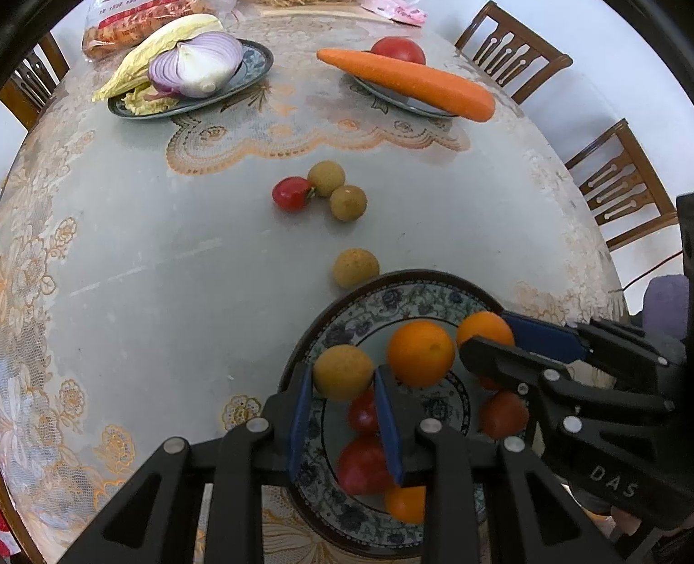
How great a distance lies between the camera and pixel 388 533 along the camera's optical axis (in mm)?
109

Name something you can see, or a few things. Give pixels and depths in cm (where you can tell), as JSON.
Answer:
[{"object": "blue-patterned plate", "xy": [398, 288], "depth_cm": 15.8}, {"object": "tan longan", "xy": [343, 371], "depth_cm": 11.0}, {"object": "carrot", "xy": [411, 82], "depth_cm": 21.0}, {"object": "loose longan", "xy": [355, 267], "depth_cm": 15.2}, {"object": "cherry tomato", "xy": [291, 193], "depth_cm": 16.1}, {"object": "halved onion", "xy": [188, 77]}]

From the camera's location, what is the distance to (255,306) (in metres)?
0.150

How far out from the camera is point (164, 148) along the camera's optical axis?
6.70 inches

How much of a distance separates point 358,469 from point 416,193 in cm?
19.5

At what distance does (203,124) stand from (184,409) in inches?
8.57

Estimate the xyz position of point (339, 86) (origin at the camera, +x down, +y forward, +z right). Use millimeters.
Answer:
(-209, 244, -7)

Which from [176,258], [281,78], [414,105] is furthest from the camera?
[414,105]

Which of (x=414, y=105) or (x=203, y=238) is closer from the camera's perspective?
(x=203, y=238)

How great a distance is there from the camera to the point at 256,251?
0.161 metres

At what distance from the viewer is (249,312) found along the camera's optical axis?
0.148 m

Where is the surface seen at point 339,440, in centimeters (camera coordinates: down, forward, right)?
(8.4, 13.0, -0.4)

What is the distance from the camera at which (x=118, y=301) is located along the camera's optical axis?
5.03 inches

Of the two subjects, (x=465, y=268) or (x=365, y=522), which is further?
(x=465, y=268)

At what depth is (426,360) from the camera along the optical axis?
4.97 inches

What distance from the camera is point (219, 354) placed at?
136mm

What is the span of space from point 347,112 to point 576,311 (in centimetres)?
31.5

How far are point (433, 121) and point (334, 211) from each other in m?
0.193
